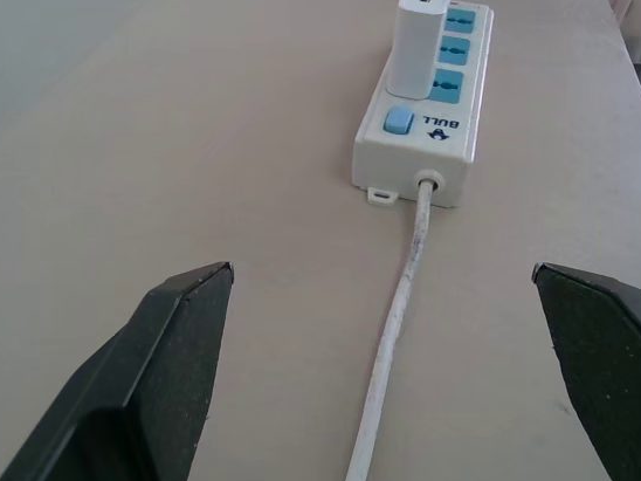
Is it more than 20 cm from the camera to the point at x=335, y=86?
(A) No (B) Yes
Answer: B
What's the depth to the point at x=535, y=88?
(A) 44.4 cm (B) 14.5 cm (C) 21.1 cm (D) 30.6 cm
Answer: D
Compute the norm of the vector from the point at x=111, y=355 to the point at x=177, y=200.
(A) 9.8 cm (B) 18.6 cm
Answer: B
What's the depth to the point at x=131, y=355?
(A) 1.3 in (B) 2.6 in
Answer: B
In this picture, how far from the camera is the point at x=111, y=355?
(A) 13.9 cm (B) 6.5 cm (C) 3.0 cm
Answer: B
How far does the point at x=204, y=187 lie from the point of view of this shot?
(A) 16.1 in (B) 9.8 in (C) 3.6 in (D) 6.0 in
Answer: B
